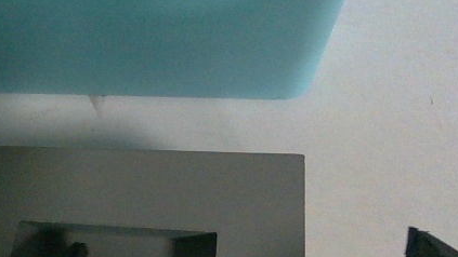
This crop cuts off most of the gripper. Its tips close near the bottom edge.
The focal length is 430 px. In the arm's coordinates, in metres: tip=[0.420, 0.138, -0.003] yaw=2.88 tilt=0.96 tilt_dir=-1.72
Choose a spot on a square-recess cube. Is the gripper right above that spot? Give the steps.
Square-recess cube: pixel (259, 211)
Where the gripper would land: (228, 247)
Error right in the image ≈ 0.007 m
Error up in the image ≈ 0.008 m
Image right, in the arm's axes = (cos(yaw), sin(yaw)) = (cos(2.88), sin(2.88)) = (-0.966, 0.259)
Image up, in the arm's axes = (-sin(yaw), cos(yaw)) = (-0.259, -0.966)
Move = error right × image right + error up × image up = 0.007 × (-0.966, 0.259) + 0.008 × (-0.259, -0.966) = (-0.009, -0.006) m
Target = tip + move = (0.420, 0.138) + (-0.009, -0.006) = (0.411, 0.132) m
Distance to move = √((-0.009)² + (-0.006)²) = 0.011 m
Lined up (within 0.02 m)? 0.011 < 0.02, so yes
